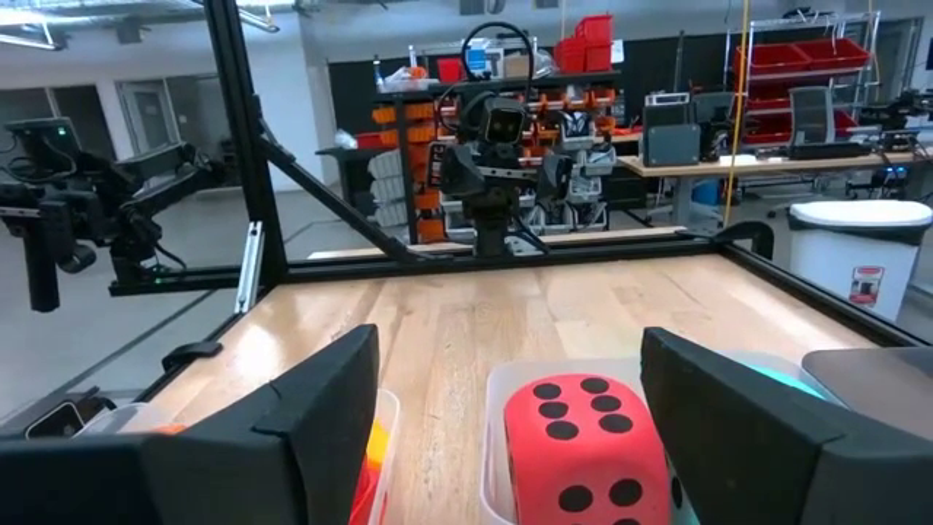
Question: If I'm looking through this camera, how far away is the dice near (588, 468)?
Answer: Close to 227mm.

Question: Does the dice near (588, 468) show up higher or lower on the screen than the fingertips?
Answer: In the 2D image, the dice near (588, 468) appears lower than the fingertips.

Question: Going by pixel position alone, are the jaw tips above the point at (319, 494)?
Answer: Yes.

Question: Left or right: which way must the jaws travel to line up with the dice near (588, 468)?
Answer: Should be right.

